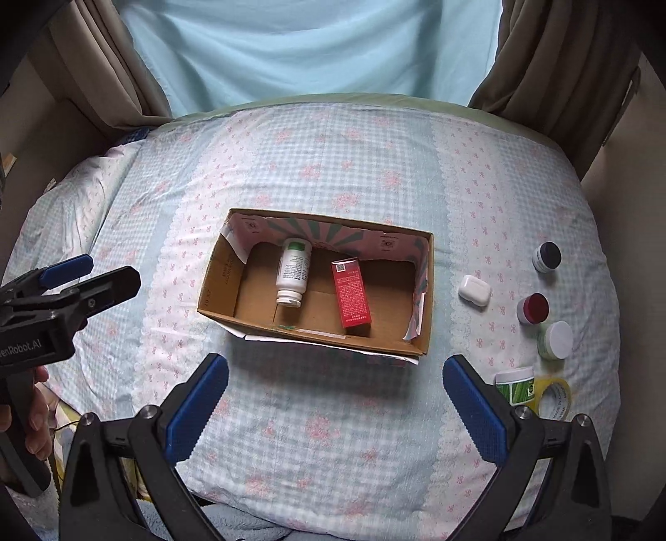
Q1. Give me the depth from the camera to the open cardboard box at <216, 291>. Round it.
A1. Around 15 inches.

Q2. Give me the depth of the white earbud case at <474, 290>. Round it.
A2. Around 15 inches.

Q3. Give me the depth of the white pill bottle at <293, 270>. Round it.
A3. Around 15 inches.

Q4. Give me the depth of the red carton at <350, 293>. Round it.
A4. Around 14 inches.

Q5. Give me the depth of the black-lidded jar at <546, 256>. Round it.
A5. Around 13 inches.

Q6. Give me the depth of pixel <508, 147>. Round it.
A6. Around 18 inches.

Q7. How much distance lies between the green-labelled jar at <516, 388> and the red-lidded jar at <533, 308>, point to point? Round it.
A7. Around 6 inches.

